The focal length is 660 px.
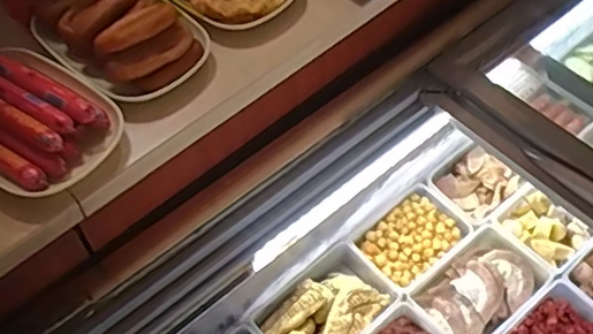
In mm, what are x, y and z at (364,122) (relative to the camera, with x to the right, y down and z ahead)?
(88, -58, 854)

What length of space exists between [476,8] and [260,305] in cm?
55.9

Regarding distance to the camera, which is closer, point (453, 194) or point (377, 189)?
point (377, 189)

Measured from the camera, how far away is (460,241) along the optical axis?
0.977 m

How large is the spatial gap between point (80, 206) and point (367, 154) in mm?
373

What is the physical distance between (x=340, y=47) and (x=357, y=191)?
0.192 m

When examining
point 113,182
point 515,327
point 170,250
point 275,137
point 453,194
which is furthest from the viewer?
point 453,194

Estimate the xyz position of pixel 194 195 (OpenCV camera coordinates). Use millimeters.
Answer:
(-120, 33, 774)

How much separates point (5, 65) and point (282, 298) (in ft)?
1.524

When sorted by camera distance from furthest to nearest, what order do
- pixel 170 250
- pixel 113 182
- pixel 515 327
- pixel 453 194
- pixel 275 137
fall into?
pixel 453 194
pixel 515 327
pixel 275 137
pixel 170 250
pixel 113 182

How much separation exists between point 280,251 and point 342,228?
0.127 m

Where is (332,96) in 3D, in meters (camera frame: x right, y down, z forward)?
(0.047, -0.094, 0.873)

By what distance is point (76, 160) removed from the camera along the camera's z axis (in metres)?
0.660

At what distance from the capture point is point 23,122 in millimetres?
656

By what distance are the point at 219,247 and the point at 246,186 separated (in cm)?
8.0

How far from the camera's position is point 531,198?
39.87 inches

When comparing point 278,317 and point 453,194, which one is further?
point 453,194

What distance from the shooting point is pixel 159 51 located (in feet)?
2.320

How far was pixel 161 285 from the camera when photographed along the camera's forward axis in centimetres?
73.2

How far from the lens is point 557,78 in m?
1.032

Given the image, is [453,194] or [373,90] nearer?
[373,90]

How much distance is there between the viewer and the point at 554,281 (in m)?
0.920

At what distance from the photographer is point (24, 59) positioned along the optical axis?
0.724 m
